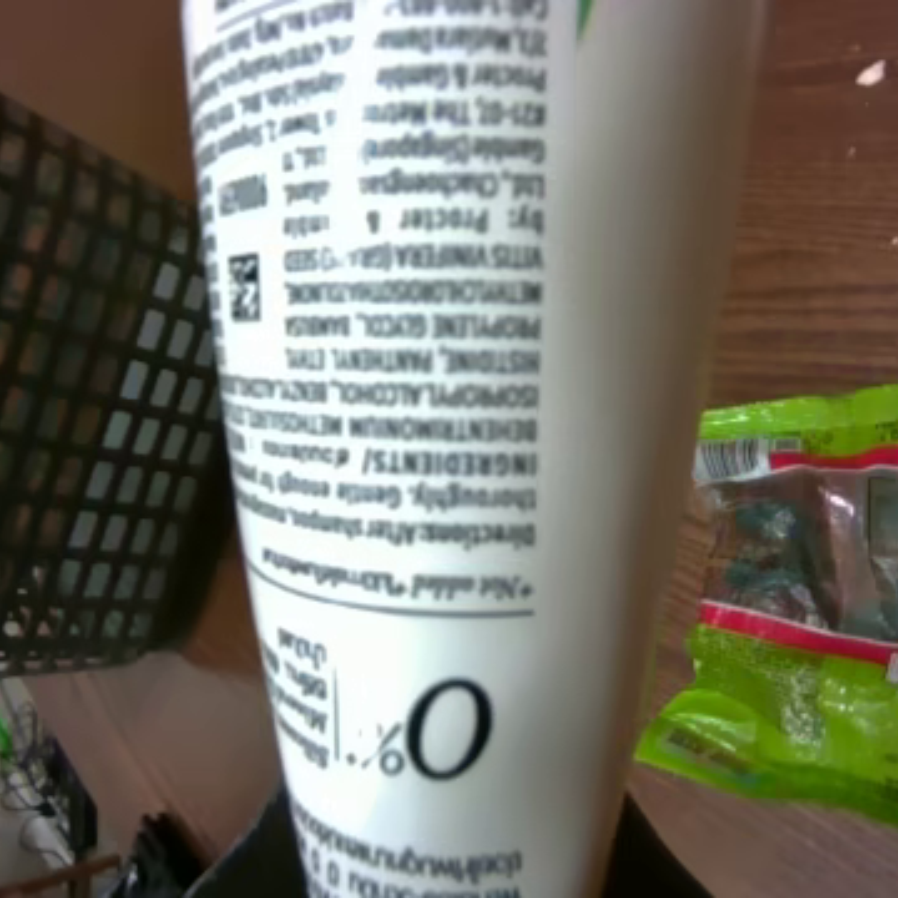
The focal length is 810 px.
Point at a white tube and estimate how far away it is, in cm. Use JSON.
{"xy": [470, 158], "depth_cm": 4.7}
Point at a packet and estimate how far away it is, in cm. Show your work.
Pixel: (864, 702)
Edge pixels: (843, 398), (860, 812)
Span in pixels = √((860 - 843)² + (812 - 398)²) = 414 px
Actual span ≈ 15.2 cm
Depth = focal length · actual span / span in pixels = 810 · 15.2 / 414 = 29.7 cm
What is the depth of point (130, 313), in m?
0.54
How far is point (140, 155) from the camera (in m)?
0.98
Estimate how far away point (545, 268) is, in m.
0.05
